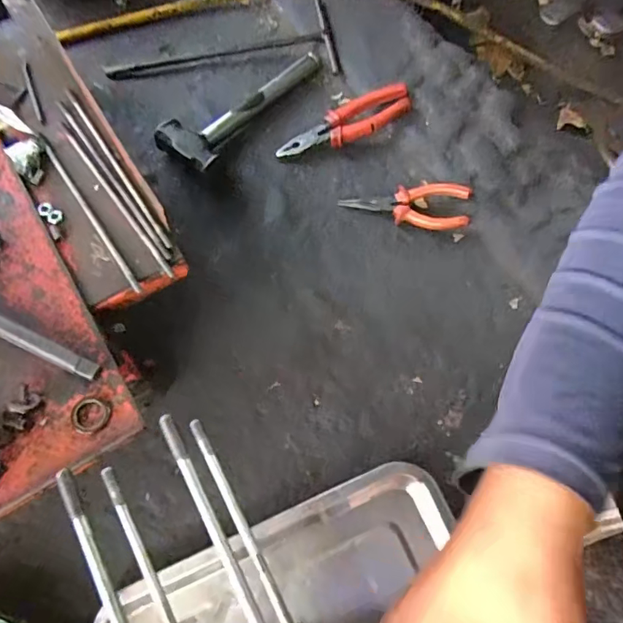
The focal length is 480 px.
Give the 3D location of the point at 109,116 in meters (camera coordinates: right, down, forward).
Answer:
(-0.276, -0.267, 0.659)

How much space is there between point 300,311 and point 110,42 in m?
0.503

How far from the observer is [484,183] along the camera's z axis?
59.9 centimetres

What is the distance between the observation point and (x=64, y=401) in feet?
1.173

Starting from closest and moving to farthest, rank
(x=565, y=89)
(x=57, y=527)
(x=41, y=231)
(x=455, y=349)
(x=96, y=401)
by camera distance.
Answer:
(x=96, y=401)
(x=41, y=231)
(x=57, y=527)
(x=455, y=349)
(x=565, y=89)

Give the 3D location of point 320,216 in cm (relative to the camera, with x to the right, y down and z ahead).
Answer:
(1.1, -12.1, 62.1)

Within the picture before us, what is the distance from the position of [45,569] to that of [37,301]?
27.2cm

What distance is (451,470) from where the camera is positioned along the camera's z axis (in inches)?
19.74

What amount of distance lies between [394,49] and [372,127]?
5.07 inches

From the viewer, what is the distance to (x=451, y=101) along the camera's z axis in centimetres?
64.8

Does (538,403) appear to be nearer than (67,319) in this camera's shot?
Yes

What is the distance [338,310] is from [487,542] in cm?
40.2

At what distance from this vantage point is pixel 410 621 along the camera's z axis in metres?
0.195

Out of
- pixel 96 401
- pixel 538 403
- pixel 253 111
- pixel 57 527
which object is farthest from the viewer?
pixel 253 111

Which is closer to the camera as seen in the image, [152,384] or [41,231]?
[41,231]

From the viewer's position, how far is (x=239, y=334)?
0.558 metres

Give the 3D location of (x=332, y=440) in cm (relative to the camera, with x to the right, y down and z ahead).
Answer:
(2.2, 13.7, 51.2)

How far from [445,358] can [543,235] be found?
0.189 meters

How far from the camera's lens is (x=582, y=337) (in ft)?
0.742

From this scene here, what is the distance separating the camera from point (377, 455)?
504 mm

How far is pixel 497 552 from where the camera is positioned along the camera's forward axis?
0.185 m

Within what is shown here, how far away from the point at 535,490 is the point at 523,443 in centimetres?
2.0

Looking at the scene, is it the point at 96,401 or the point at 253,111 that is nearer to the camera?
the point at 96,401
